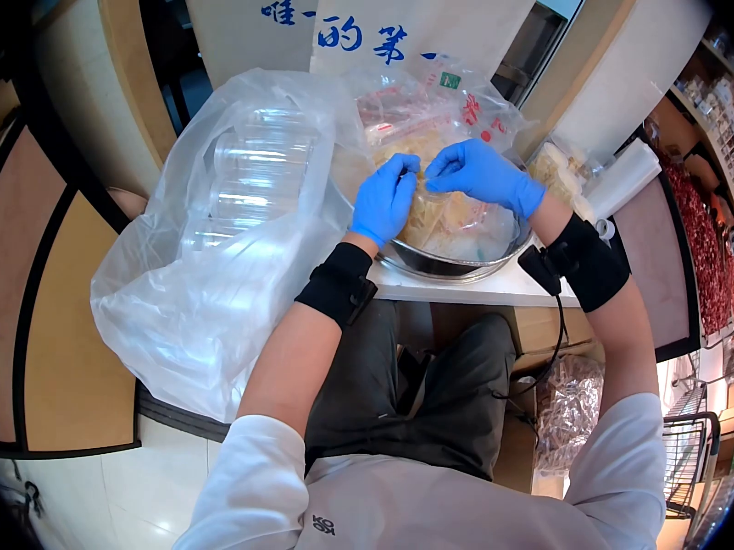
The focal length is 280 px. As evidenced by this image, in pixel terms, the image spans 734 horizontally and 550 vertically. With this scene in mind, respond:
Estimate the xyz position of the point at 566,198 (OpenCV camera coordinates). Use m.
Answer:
(0.413, -0.157, 0.460)

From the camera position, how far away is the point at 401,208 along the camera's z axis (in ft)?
1.11

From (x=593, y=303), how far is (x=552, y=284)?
0.220ft

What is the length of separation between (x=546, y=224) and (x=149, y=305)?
1.370 feet

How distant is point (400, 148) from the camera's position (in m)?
0.51

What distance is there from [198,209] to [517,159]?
66.7 cm

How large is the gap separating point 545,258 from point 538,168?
36.3cm

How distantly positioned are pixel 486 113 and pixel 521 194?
349mm

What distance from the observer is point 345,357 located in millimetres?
482

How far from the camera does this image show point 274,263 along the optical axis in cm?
28.1

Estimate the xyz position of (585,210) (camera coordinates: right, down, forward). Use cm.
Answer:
(43.2, -12.8, 42.4)

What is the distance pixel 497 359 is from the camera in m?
0.52

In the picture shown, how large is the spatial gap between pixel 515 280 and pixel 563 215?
0.29m

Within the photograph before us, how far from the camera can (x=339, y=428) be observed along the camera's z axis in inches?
16.91

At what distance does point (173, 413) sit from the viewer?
2.405 ft

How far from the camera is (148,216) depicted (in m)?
0.33

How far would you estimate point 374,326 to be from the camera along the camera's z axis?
509mm

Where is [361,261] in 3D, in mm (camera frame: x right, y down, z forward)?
(-7, -17, 346)
